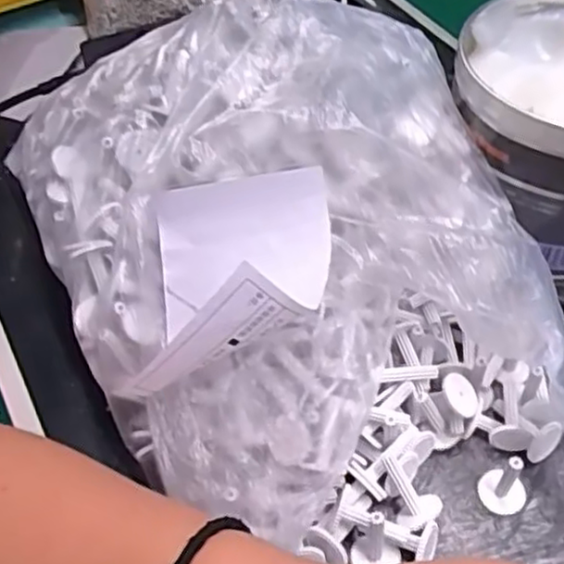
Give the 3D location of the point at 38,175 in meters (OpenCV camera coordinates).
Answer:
(-0.118, -0.052, 0.349)

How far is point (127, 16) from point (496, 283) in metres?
0.329

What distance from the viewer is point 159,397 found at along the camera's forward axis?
29.1 cm

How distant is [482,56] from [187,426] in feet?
0.822

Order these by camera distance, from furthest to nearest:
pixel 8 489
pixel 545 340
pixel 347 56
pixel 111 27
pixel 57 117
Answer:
pixel 111 27, pixel 57 117, pixel 347 56, pixel 545 340, pixel 8 489

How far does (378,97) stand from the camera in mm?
318

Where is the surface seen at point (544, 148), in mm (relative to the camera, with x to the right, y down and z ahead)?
(124, -63, 317)

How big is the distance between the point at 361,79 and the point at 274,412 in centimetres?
15.1

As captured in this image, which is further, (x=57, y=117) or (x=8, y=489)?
(x=57, y=117)

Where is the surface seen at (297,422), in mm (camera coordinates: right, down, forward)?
(7, 57, 283)

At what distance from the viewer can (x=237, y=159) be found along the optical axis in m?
0.298

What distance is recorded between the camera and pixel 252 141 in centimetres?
31.0

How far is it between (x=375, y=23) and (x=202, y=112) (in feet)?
0.357

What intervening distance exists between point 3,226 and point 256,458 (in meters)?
0.226

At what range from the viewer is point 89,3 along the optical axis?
49.2cm

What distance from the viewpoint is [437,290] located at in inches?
10.93

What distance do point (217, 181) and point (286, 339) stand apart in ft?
0.244

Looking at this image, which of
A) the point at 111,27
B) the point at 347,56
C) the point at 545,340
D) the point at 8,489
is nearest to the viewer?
the point at 8,489

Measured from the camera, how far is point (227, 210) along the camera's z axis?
29.5 cm

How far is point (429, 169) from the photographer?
29.5cm

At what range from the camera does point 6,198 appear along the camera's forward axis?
0.425 meters

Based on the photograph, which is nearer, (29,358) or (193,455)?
(193,455)

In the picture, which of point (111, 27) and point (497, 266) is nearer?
point (497, 266)
